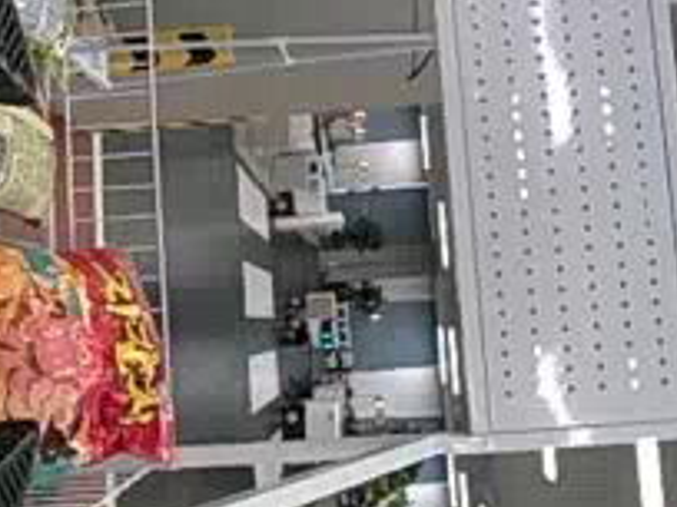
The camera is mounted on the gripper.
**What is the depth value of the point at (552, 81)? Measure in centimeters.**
roughly 61 cm

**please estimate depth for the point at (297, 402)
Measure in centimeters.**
roughly 911 cm

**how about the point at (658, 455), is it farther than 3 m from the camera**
yes

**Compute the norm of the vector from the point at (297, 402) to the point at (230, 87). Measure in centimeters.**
roughly 693 cm

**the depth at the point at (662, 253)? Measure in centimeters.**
roughly 61 cm

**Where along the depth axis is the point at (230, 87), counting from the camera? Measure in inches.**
roughly 104 in

